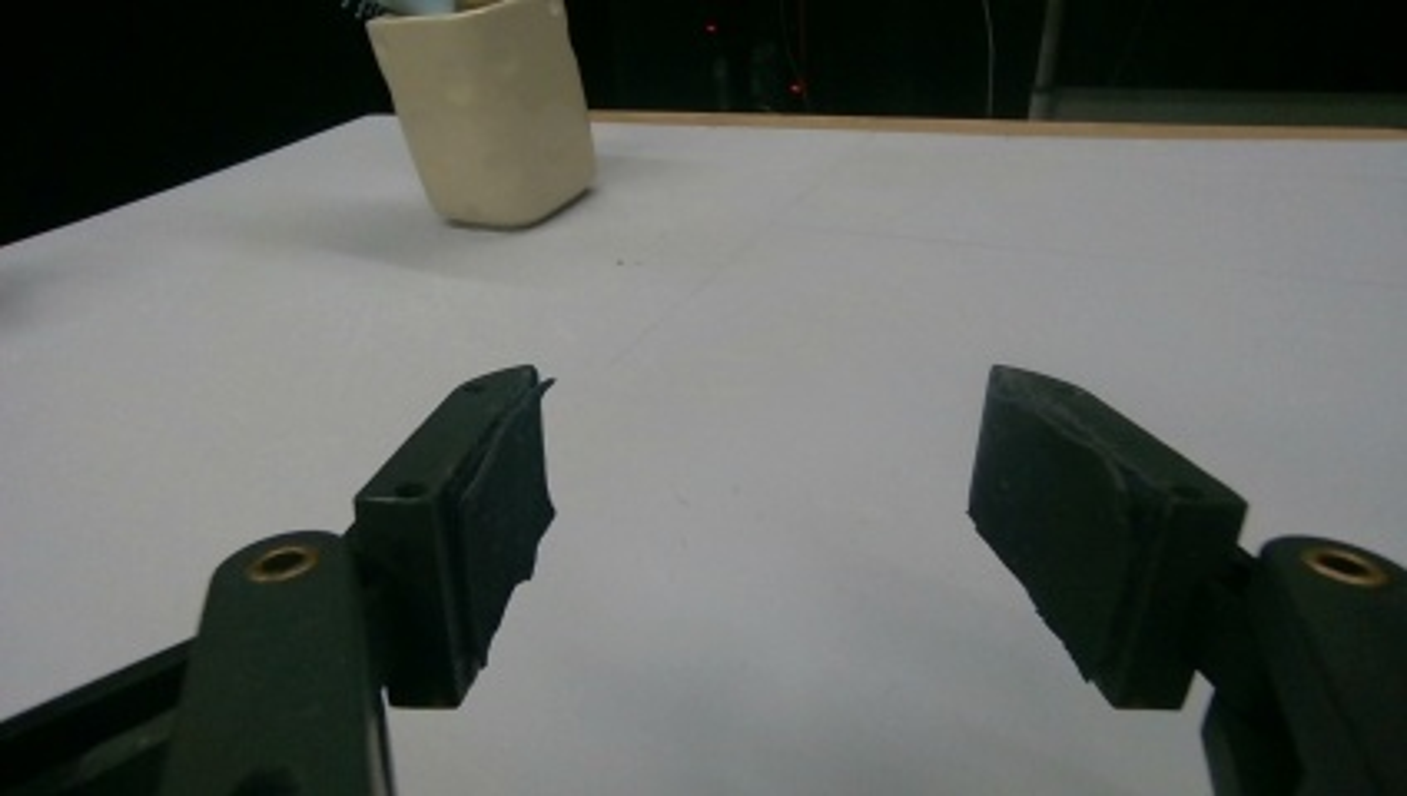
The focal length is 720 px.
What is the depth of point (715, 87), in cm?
165.4
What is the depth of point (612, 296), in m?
0.310
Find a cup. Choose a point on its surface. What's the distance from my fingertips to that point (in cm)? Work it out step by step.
Where the fingertips would meet: at (759, 439), depth ≈ 11.2 cm
Cup: at (489, 104), depth ≈ 34.6 cm
Forward = object depth - fingertip depth = 34.6 - 11.2 = 23.4 cm
Right of the fingertips ≈ -11.1 cm
Down from the fingertips ≈ -14.8 cm
Total distance = sqrt(forward^2 + right^2 + down^2) = sqrt(23.4^2 + (-11.1)^2 + (-14.8)^2) = 29.8 cm
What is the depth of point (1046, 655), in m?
0.153
